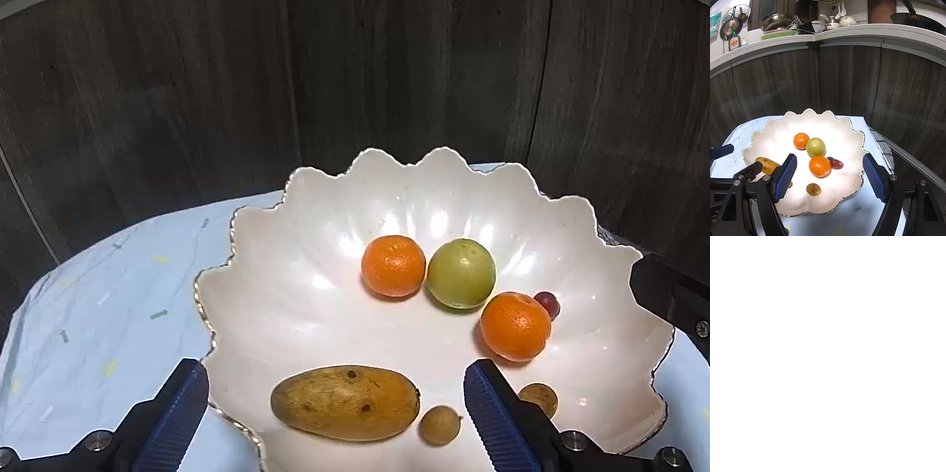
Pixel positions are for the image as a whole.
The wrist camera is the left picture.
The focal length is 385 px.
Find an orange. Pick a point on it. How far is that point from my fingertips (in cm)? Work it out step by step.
Where the fingertips would meet: pixel (334, 361), depth ≈ 13.1 cm
Orange: pixel (393, 266), depth ≈ 25.5 cm
Forward = object depth − fingertip depth = 25.5 − 13.1 = 12.4 cm
Right of the fingertips ≈ 4.0 cm
Down from the fingertips ≈ -3.2 cm
Total distance = √(forward² + right² + down²) = √(12.4² + 4.0² + (-3.2)²) = 13.4 cm
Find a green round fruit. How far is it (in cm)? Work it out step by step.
Pixel: (461, 273)
Opposite edges: (449, 309), (472, 241)
Apparent span = √((472 − 449)² + (309 − 241)²) = 72 px
Real span ≈ 4.8 cm
Depth = focal length × real span / apparent span = 385 × 4.8 / 72 = 25.7 cm
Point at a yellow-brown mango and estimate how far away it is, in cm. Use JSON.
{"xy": [345, 401], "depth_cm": 16.5}
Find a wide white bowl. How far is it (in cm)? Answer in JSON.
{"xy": [279, 287], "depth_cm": 25.9}
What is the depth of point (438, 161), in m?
0.30
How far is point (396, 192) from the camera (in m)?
0.31
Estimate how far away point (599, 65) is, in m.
0.29
